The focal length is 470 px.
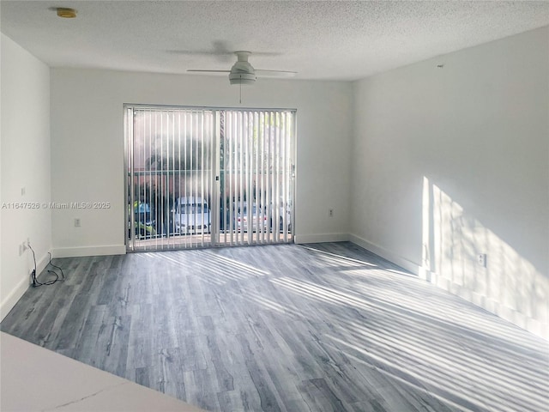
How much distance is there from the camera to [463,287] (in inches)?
180

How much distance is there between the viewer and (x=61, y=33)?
398 centimetres

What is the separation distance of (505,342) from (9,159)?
442 cm

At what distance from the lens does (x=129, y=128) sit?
20.5ft

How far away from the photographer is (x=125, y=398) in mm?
819

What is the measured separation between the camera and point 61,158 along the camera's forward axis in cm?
596

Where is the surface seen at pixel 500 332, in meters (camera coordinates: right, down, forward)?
(1.81, 1.01, 3.75)

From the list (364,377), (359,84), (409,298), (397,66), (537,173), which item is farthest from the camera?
(359,84)

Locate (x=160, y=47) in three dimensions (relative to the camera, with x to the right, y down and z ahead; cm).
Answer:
(-110, -153, 453)

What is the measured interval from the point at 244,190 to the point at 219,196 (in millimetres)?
368

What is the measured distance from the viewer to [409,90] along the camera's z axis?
5461 mm

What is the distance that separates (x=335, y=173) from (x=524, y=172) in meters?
3.44

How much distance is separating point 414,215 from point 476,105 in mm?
1539

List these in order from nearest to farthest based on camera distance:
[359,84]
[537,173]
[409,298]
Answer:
[537,173] < [409,298] < [359,84]

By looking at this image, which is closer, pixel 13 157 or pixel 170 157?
pixel 13 157

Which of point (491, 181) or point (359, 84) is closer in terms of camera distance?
point (491, 181)

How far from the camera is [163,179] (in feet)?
21.0

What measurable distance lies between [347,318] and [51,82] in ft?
15.1

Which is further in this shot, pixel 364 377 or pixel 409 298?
pixel 409 298

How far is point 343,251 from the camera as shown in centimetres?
653

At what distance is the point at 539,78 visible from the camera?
3.65 metres

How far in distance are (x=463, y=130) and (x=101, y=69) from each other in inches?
170

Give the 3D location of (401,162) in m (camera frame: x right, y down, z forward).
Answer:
(1.54, -0.52, 5.67)
